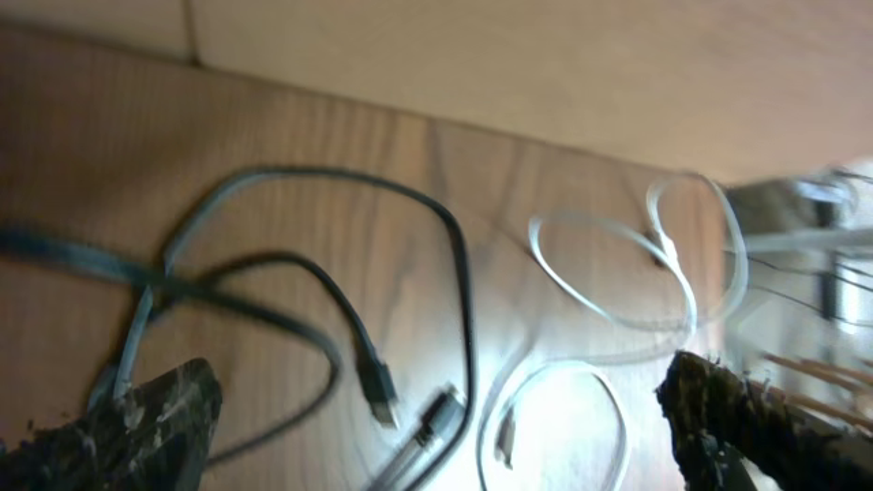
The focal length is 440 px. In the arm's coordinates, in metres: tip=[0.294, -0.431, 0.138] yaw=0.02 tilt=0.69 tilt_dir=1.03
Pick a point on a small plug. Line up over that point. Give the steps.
Small plug: pixel (374, 375)
Spot straight below the gripper: (320, 347)
Error right in the picture ≈ 0.029 m
Error up in the picture ≈ -0.016 m
Picture right, in the arm's axes = (cos(yaw), sin(yaw)) = (cos(0.02), sin(0.02)) = (1.000, 0.020)
Picture up, in the arm's axes = (-sin(yaw), cos(yaw)) = (-0.020, 1.000)
Move = error right · picture right + error up · picture up = 0.029 · (1.000, 0.020) + (-0.016) · (-0.020, 1.000) = (0.029, -0.015) m
Goal = tip + move = (0.294, -0.431) + (0.029, -0.015) = (0.323, -0.446) m
Distance to move = √(0.029² + (-0.015)²) = 0.033 m
Lined up before the move (within 0.02 m)? 0.033 ≥ 0.02, so no
